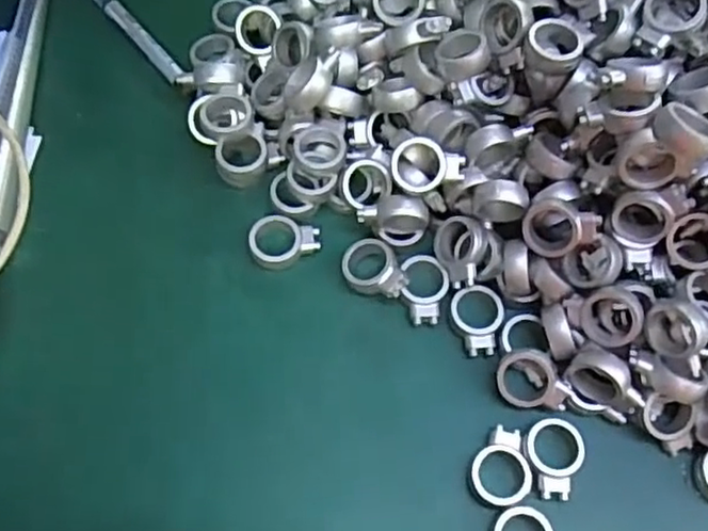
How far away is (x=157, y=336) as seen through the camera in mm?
334

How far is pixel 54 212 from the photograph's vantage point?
35.3 centimetres

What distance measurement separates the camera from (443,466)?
0.305m

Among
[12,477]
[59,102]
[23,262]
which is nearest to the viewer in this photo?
[12,477]

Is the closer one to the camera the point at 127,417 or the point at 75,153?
the point at 127,417

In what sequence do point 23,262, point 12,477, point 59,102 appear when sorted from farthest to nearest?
point 59,102, point 23,262, point 12,477

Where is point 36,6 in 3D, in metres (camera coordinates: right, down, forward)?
(-0.177, -0.145, 0.396)

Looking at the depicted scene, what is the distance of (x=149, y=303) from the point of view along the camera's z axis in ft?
1.113

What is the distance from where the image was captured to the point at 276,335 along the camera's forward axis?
1.093ft

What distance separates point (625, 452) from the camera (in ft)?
0.996

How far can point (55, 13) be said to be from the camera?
0.398 metres

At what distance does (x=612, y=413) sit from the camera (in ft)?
1.017

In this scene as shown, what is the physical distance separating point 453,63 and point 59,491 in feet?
0.852

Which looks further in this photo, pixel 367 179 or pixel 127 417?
pixel 367 179

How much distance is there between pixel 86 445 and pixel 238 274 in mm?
102

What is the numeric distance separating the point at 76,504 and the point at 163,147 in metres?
0.179

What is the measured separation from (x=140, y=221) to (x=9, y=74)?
10.5cm

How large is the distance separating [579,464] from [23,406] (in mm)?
249

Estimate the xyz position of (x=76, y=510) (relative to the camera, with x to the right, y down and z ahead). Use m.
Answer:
(-0.119, 0.105, 0.303)

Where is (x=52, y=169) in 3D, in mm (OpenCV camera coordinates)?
(-154, -50, 362)

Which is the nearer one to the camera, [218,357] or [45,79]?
[218,357]

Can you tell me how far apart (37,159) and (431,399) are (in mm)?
234

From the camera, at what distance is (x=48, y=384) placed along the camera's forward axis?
0.322m
